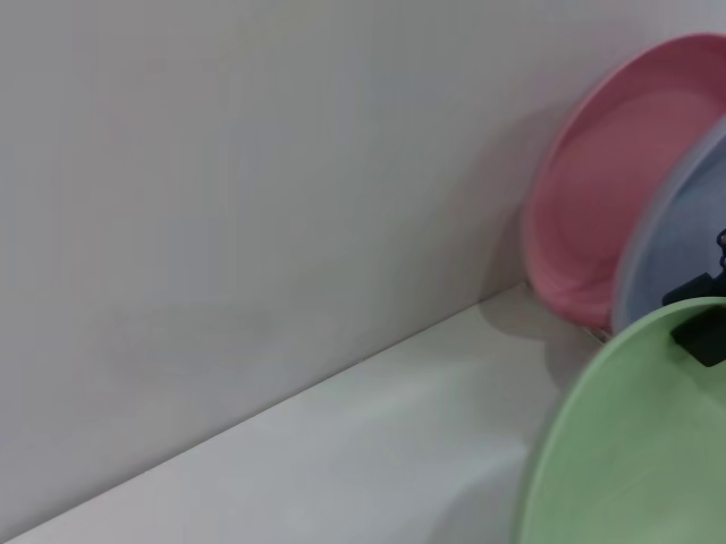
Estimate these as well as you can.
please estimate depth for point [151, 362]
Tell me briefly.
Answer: Its depth is about 39.3 centimetres.
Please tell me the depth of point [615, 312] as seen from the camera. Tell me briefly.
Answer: I'd estimate 37.5 centimetres.
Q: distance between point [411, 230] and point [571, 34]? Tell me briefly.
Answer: Just about 14.6 centimetres.
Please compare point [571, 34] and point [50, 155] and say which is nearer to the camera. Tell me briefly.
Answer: Point [50, 155] is nearer the lens.
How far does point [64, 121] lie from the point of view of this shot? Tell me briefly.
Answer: I'd estimate 28.4 centimetres.
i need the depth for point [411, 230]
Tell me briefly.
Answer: 43.5 centimetres or so.
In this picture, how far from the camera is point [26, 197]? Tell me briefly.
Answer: 29.6 centimetres or so.
